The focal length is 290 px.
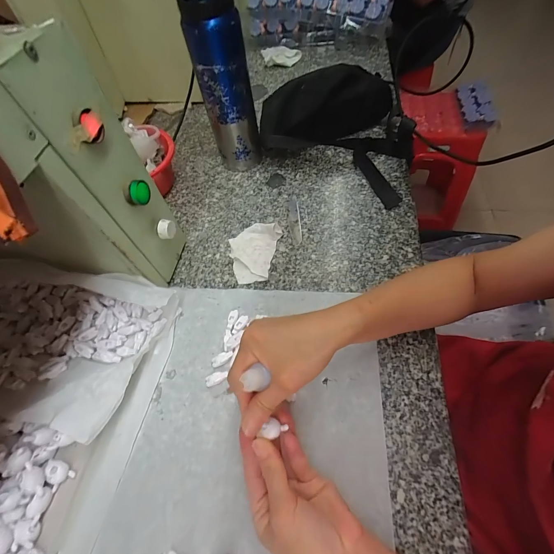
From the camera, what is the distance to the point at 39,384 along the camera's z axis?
0.33 m

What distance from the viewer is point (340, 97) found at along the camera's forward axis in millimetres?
536

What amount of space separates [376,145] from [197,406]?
517 mm

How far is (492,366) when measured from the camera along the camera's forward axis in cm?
39.6

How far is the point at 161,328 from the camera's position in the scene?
383 mm

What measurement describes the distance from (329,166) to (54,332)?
498 mm

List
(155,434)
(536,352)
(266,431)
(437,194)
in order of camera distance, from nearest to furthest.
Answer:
(266,431)
(155,434)
(536,352)
(437,194)

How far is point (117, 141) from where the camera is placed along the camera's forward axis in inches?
11.82

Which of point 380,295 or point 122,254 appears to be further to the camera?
point 122,254

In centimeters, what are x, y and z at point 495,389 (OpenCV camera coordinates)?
(27.5, 14.1, 36.3)

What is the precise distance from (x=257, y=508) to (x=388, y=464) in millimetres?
138

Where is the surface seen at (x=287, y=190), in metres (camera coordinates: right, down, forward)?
(0.019, -0.154, 0.514)

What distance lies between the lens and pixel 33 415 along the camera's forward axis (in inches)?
12.00

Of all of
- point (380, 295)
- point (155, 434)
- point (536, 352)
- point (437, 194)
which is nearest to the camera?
point (380, 295)

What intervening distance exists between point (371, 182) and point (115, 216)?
394 mm

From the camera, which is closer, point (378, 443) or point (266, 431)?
point (266, 431)

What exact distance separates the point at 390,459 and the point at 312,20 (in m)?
0.97

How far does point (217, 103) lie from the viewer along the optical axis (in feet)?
1.47

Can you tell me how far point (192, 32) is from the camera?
0.38 metres

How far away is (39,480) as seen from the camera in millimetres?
282

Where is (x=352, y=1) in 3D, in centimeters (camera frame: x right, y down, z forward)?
(19.3, -70.3, 73.7)

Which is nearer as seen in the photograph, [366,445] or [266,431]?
[266,431]

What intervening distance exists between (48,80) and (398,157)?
509 mm
